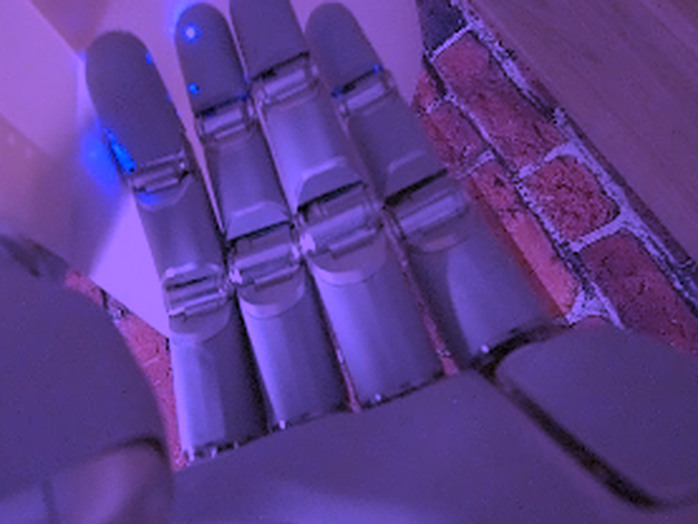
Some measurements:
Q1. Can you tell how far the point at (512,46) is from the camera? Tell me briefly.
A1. The scene depth at the point at (512,46) is 703 mm.

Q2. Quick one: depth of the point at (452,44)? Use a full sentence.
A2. The distance between the camera and the point at (452,44) comes out to 741 mm.

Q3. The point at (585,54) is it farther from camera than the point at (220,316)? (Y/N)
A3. Y.

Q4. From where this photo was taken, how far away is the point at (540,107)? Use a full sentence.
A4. From the look of it, the point at (540,107) is 683 mm from the camera.

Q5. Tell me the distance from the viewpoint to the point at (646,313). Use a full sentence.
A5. The z-distance from the camera to the point at (646,313) is 574 mm.

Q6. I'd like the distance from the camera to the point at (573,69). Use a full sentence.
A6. The z-distance from the camera to the point at (573,69) is 616 mm.

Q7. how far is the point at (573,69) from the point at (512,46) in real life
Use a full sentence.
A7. distance from the point at (512,46) to the point at (573,69) is roughly 106 mm

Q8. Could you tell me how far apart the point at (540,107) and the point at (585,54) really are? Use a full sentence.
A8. distance from the point at (540,107) to the point at (585,54) is roughly 98 mm

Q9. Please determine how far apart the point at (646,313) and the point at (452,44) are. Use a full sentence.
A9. From the point at (646,313) to the point at (452,44) it is 364 mm.

